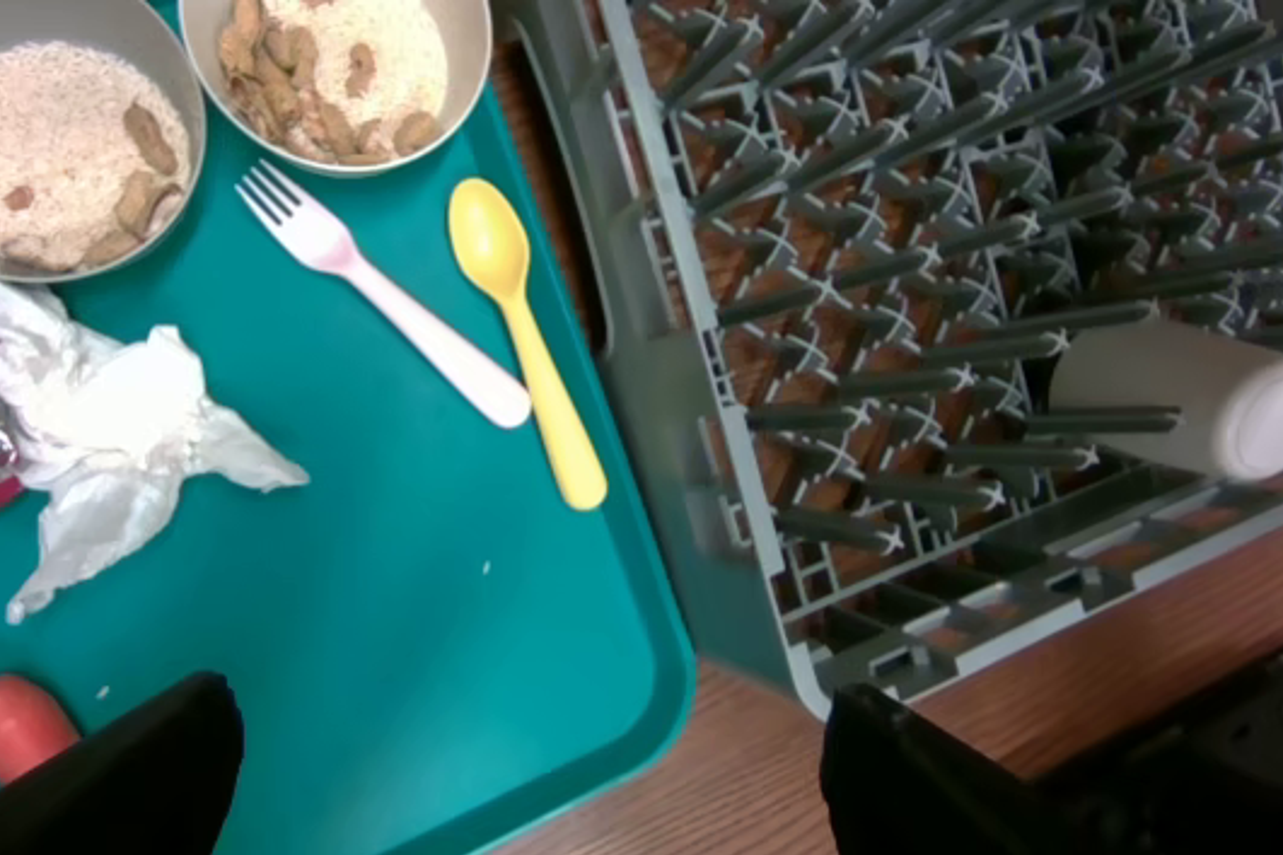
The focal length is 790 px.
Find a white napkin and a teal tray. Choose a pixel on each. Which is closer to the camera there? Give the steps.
White napkin: pixel (126, 431), depth ≈ 30.5 cm
Teal tray: pixel (426, 614), depth ≈ 35.9 cm
Compare the depths: 30.5 < 35.9
Closer to the camera: white napkin
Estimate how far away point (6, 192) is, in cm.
30.8
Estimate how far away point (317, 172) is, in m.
0.34
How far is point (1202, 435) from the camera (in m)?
0.35
